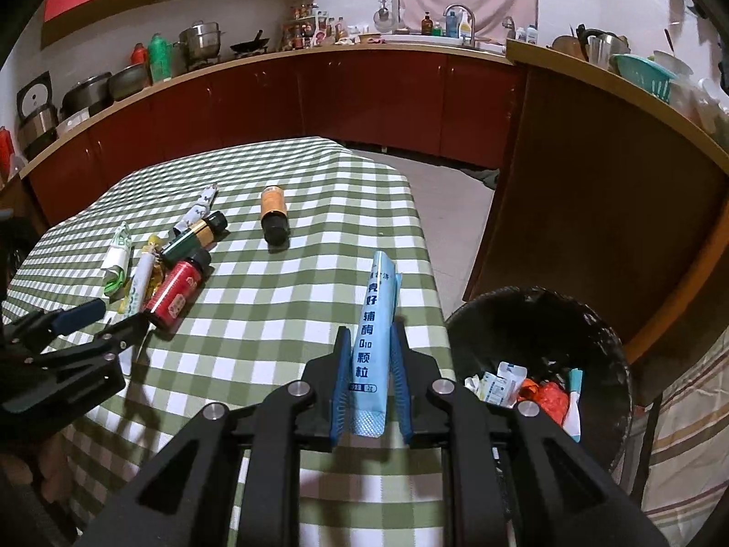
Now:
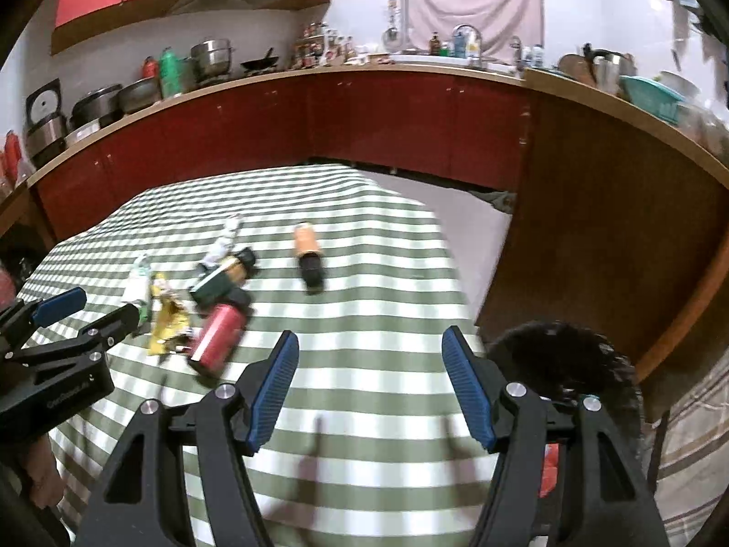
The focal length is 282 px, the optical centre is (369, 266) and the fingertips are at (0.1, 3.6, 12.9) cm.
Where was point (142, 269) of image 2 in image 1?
[121, 239]
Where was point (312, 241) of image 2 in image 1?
[279, 203]
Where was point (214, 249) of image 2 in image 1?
[187, 216]
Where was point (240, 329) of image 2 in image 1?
[199, 286]
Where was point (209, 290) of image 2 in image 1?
[179, 254]
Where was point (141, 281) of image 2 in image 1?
[119, 250]
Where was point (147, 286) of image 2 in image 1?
[125, 255]
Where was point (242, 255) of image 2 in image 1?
[211, 219]
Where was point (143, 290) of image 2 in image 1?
[120, 257]
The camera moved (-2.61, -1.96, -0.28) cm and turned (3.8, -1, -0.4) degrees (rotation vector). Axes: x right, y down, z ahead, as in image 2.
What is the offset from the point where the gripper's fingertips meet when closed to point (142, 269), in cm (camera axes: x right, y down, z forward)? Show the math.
Match in image 1: (121, 239)
Lens distortion: too large to triangulate
Depth by eye ≈ 21.2 cm
Right of the camera ≈ -22.6 cm
Down from the camera ≈ 0.3 cm
Offset = (right, down, depth) − fingertips = (-22.6, 0.3, 21.2) − (0.1, 3.6, 12.9) = (-22.7, -3.3, 8.3) cm
If I closed now, would that point be between the fingertips? no
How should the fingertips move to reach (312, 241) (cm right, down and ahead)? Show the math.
Match in image 1: (279, 203)
Lens distortion: too large to triangulate
Depth by eye ≈ 24.1 cm
Right of the camera = (x − centre x) × depth ÷ focal length = (312 − 369) × 24.1 ÷ 282 = -4.9 cm
Down from the camera = (y − centre y) × depth ÷ focal length = (241 − 266) × 24.1 ÷ 282 = -2.1 cm
Offset = (right, down, depth) − fingertips = (-4.9, -2.1, 24.1) − (0.1, 3.6, 12.9) = (-5.0, -5.7, 11.2) cm
If I closed now, would that point be between the fingertips? no
